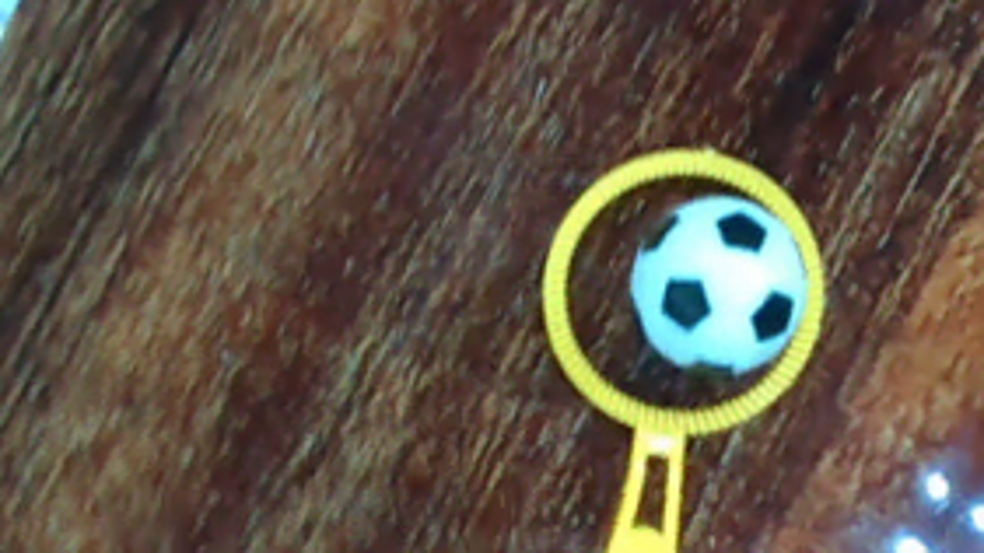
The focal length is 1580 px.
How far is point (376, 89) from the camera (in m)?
0.335
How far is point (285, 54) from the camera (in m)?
0.333
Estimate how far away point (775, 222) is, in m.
0.316
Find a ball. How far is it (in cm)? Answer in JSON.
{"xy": [716, 281], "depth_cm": 30.6}
